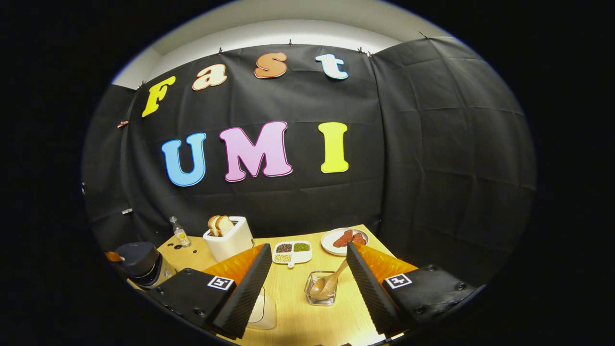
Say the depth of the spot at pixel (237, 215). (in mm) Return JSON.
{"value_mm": 762}
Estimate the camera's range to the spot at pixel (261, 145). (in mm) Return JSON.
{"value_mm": 759}
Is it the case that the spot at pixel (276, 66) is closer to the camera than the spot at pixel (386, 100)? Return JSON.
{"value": true}
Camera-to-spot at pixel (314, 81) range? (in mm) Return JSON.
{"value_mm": 808}
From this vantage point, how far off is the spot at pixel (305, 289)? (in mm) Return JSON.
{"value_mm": 287}
